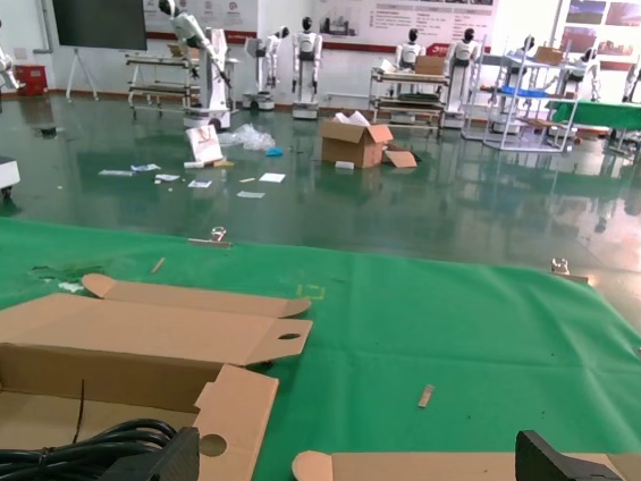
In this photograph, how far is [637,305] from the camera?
2102 mm

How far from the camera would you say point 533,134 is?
5260mm

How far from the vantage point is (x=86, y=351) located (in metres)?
0.41

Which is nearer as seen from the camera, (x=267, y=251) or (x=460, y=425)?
(x=460, y=425)

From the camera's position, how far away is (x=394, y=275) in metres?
0.69

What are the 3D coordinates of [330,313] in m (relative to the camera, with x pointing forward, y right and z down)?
(0.582, 0.014, 0.096)

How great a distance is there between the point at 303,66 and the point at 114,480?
5986mm

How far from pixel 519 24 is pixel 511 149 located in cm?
162.6

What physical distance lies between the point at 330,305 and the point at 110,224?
2.48 meters

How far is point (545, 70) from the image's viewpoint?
4.68 m

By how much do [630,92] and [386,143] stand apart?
119.00 inches

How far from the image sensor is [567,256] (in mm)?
2575

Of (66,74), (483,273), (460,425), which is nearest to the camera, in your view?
(460,425)

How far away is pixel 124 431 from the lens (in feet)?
1.11

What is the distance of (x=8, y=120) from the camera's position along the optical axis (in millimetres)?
4878

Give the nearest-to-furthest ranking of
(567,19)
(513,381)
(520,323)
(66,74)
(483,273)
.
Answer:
1. (513,381)
2. (520,323)
3. (483,273)
4. (567,19)
5. (66,74)

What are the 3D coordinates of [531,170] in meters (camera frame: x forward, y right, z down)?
(4.207, 2.022, -0.669)

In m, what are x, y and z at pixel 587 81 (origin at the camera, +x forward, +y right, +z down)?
(4.682, 2.856, -1.709)

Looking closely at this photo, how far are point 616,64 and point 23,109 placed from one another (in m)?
7.06

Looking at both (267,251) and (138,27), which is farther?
(138,27)

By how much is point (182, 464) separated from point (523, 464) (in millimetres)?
108

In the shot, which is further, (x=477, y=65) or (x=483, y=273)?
(x=477, y=65)

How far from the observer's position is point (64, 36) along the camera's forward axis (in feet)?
18.95
